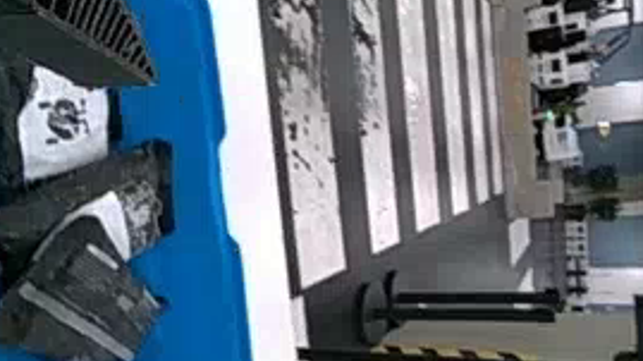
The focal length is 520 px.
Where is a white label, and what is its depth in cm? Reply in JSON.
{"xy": [65, 113], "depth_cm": 32.1}
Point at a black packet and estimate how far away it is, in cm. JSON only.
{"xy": [80, 311], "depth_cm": 30.2}
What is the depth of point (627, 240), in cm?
1163.7
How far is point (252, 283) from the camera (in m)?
0.552
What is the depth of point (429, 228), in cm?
361.0
